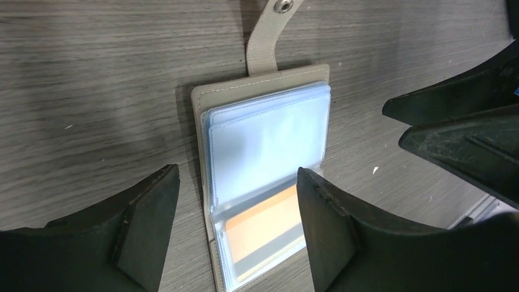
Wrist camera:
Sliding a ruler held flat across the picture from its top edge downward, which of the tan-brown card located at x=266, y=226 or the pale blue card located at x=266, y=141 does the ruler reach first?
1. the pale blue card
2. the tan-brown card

1

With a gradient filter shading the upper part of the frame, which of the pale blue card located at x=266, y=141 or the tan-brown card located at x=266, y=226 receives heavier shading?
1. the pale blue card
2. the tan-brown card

1

